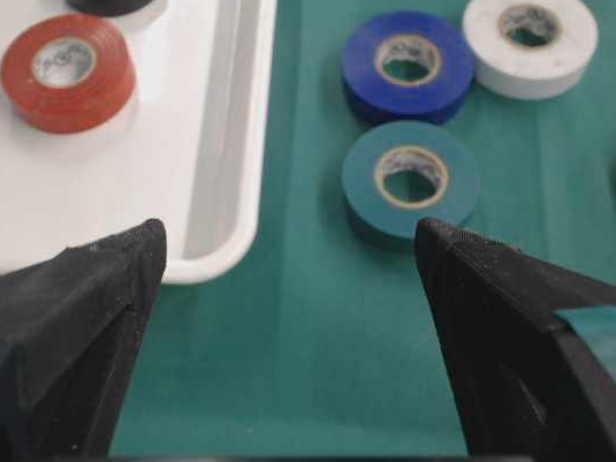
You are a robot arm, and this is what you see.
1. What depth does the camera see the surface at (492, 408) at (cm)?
13.1 centimeters.
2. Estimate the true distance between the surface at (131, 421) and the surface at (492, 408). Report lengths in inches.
9.7 inches.
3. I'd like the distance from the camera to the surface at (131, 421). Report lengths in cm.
34.1 centimeters.
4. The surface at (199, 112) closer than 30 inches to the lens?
Yes.
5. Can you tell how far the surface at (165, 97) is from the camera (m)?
0.424 meters.
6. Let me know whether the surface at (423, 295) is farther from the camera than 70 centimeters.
No.
